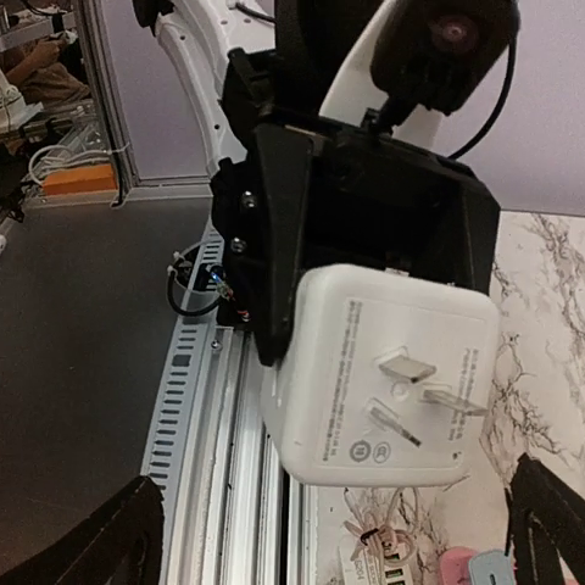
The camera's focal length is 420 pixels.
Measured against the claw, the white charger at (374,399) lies right.
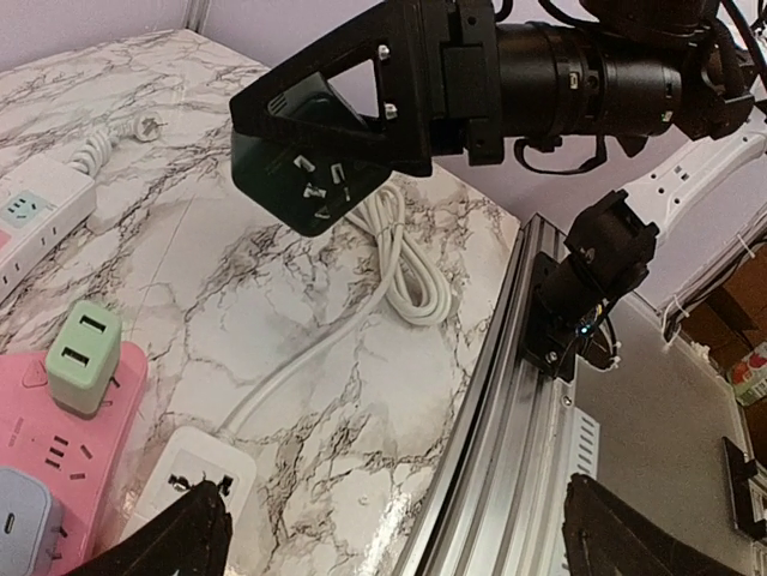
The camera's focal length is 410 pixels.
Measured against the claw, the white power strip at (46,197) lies left.
